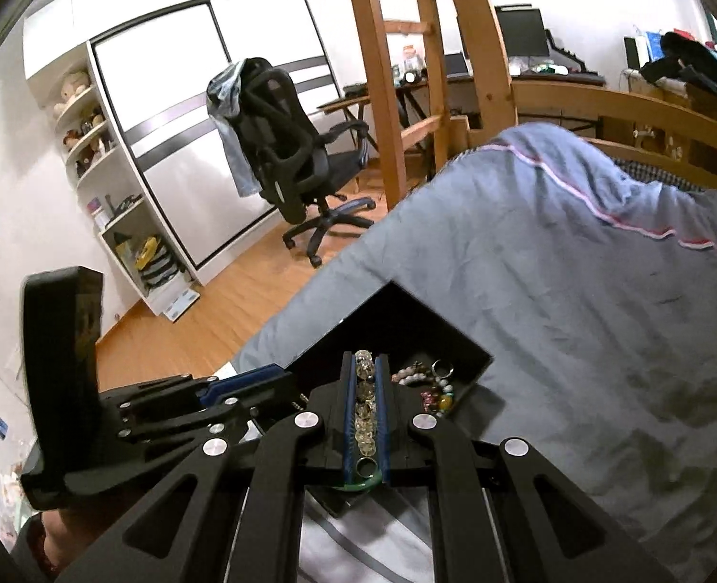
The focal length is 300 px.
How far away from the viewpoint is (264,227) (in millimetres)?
2043

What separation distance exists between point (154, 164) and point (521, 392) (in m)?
1.99

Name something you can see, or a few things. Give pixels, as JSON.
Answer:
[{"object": "pale yellow crystal bead bracelet", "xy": [364, 414]}]

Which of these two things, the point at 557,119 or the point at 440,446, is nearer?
the point at 440,446

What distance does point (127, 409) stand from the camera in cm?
11.9

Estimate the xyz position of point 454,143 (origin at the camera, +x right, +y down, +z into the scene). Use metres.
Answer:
(0.273, -0.429, 0.747)

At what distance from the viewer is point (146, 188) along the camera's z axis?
1.36 m

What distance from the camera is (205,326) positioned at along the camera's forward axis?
145.3 cm

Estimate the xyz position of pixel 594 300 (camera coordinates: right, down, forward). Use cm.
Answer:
(26.0, 0.9, 25.1)

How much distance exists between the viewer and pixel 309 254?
1.49 metres

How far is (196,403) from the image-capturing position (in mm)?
155

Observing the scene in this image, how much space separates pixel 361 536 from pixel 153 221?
2.16 meters

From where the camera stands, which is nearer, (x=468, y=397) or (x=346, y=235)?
(x=468, y=397)

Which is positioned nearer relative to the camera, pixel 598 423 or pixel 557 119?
pixel 598 423

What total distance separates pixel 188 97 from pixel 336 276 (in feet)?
6.27

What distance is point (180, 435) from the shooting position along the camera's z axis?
100 mm

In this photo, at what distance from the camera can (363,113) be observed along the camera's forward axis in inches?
75.93

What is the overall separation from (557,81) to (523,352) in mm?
1450
